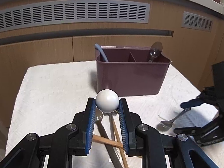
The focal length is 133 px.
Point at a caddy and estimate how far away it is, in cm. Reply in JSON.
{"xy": [131, 76], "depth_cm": 30.7}
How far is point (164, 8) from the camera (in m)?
0.467
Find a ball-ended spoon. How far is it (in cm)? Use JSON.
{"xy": [106, 100], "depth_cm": 11.1}
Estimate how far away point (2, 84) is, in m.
0.450
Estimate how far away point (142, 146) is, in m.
0.064
